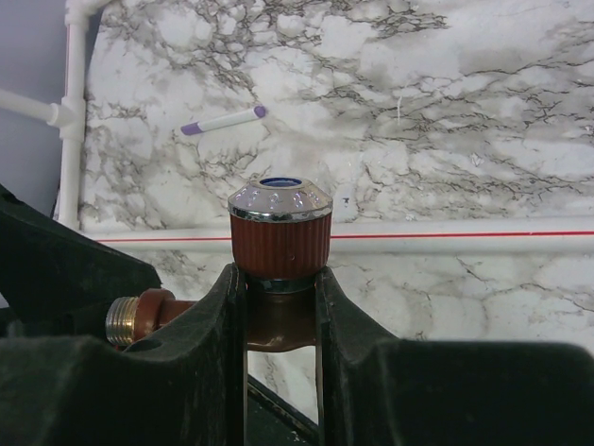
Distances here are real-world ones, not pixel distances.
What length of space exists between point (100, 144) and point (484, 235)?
1.808ft

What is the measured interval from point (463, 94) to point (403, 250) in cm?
13.6

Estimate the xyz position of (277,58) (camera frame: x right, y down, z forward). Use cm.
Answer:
(-2.1, -17.8, 40.1)

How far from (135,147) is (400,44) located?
379 mm

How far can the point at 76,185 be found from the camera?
58.6 centimetres

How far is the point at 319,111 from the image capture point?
1.210 ft

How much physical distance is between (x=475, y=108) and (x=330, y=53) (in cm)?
15.2

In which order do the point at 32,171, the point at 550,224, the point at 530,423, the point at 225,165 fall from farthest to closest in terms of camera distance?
1. the point at 32,171
2. the point at 225,165
3. the point at 550,224
4. the point at 530,423

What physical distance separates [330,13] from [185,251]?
31.2 cm

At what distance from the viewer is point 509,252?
274 millimetres

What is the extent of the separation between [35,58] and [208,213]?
0.43 m

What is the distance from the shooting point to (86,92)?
60.1 cm

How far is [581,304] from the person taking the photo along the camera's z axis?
25.0 cm

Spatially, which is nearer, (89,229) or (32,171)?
(89,229)

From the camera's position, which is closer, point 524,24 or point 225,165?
point 524,24

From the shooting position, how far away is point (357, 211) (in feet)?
1.12

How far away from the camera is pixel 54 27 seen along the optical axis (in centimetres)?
59.7

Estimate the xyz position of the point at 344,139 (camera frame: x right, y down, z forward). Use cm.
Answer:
(4.5, -7.9, 35.3)

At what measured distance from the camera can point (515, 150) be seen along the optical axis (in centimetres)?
27.7

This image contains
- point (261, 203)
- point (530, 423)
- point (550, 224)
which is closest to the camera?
point (530, 423)

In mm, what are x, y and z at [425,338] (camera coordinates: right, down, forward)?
(106, 96, 303)

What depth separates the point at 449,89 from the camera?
1.001 feet

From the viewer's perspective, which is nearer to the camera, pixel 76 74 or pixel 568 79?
pixel 568 79
